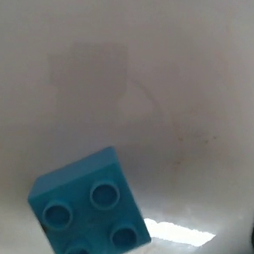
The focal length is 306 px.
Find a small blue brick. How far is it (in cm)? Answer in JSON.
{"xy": [88, 220], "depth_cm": 9.8}
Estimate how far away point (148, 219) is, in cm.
12.2
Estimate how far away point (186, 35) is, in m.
0.11
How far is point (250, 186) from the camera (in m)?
0.12
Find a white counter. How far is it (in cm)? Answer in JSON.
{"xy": [177, 41], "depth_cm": 11.3}
